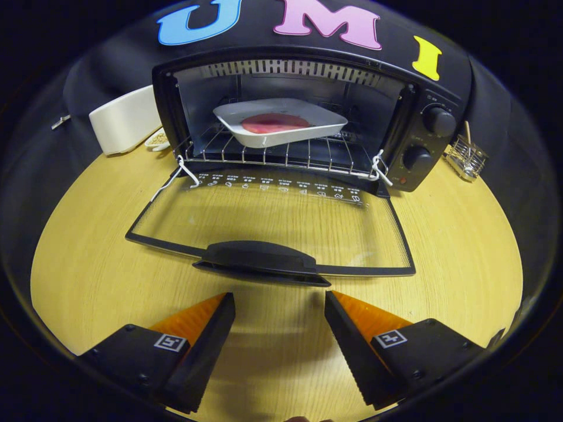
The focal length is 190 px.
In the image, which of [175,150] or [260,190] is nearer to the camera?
[175,150]

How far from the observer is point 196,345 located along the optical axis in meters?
0.064

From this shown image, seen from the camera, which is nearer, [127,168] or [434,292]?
[434,292]

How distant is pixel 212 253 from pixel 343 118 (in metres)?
0.232

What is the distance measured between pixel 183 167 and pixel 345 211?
204mm

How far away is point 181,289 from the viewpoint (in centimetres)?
15.2

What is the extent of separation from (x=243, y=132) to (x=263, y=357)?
23.6 centimetres

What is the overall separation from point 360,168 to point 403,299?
0.564 feet

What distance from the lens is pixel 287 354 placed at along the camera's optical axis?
116mm

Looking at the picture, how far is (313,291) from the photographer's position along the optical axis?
0.525ft

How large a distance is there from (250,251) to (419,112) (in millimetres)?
223

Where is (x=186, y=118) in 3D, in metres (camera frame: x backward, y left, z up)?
(-0.165, 0.101, 0.114)

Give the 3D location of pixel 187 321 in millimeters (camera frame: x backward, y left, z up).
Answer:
(-89, 58, -77)

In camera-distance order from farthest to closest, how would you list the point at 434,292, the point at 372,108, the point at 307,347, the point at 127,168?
the point at 127,168
the point at 372,108
the point at 434,292
the point at 307,347

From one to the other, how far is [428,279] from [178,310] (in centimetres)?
27.1

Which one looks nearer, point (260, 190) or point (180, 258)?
point (180, 258)

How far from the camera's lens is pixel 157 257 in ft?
0.568

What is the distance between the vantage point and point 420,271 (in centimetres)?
17.2

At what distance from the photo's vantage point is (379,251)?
192 millimetres

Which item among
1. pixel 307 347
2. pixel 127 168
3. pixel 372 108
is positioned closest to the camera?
pixel 307 347

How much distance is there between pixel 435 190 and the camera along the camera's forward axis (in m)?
0.278

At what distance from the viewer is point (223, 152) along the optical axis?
20.1cm

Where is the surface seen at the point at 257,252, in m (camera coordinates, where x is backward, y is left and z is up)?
(-0.142, 0.019, -0.036)
